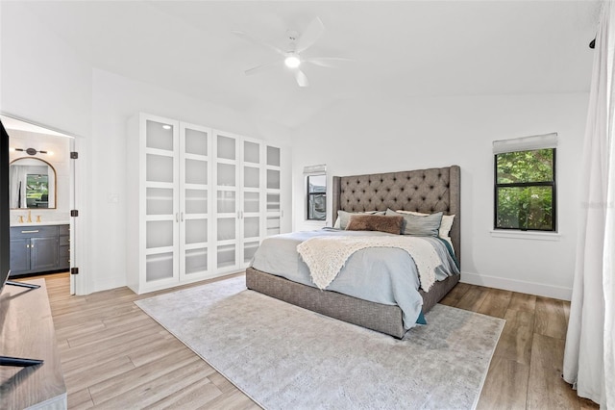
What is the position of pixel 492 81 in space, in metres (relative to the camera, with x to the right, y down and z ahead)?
(2.16, -1.44, 3.17)

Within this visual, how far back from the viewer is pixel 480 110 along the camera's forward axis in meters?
3.63

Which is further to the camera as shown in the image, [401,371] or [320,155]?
[320,155]

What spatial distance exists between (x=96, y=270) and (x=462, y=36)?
15.8 feet

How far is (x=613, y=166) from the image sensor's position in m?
1.38

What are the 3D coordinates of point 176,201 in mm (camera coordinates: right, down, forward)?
(-1791, -46, 3717)

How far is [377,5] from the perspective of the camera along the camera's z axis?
2.26m

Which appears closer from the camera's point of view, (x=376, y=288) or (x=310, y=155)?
(x=376, y=288)

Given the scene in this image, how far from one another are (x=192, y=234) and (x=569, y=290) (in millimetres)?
4732

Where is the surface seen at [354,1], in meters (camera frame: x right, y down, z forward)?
(0.39, -1.69, 2.26)

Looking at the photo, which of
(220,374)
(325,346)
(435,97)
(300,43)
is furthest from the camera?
(435,97)

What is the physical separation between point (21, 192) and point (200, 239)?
114 inches

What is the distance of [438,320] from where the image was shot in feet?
8.39

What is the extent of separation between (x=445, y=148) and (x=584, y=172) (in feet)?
7.72

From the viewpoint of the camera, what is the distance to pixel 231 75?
3936 mm

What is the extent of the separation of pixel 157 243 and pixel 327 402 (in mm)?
2974

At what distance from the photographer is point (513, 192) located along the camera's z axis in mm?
3479

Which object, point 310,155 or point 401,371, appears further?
point 310,155

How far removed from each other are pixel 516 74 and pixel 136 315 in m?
4.64

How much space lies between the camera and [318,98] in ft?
15.9

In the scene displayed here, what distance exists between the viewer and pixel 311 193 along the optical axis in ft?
18.3

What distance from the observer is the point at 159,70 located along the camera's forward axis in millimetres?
3660

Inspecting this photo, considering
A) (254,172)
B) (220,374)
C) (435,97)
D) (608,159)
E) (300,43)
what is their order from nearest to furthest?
1. (608,159)
2. (220,374)
3. (300,43)
4. (435,97)
5. (254,172)
